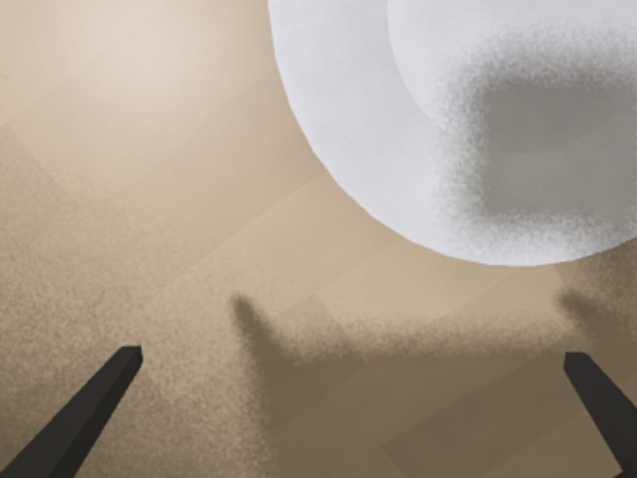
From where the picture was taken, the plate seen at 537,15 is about 14.7 centimeters away.
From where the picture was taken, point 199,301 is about 17.7 centimeters away.
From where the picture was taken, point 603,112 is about 15.7 centimeters away.
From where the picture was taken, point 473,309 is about 18.2 centimeters away.
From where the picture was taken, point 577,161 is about 15.9 centimeters away.
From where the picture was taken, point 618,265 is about 17.9 centimeters away.
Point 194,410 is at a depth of 19.0 centimeters.
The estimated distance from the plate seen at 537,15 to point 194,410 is 18.3 centimeters.
